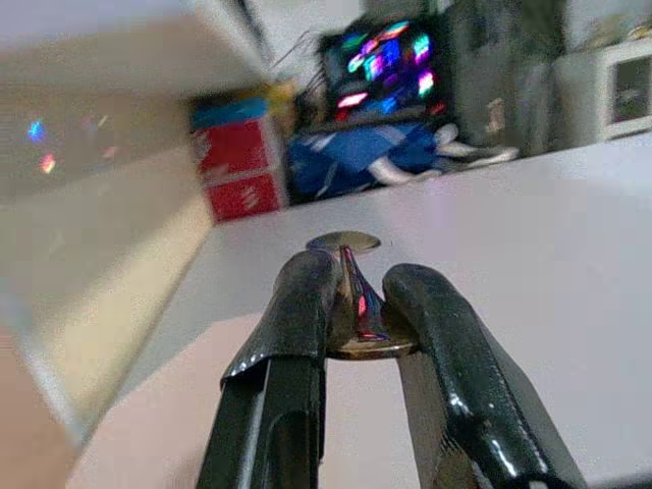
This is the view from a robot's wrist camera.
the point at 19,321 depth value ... 29.3cm
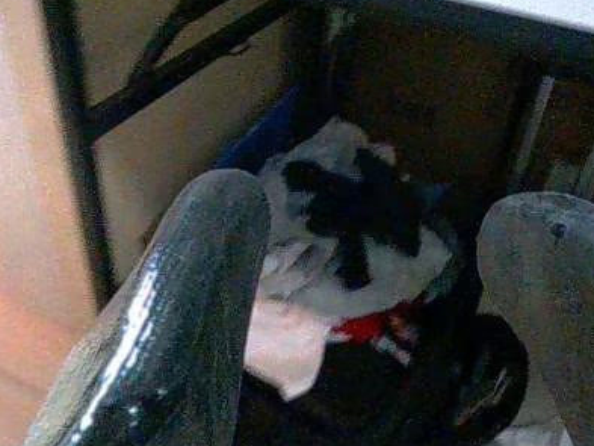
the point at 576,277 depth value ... 7.4cm
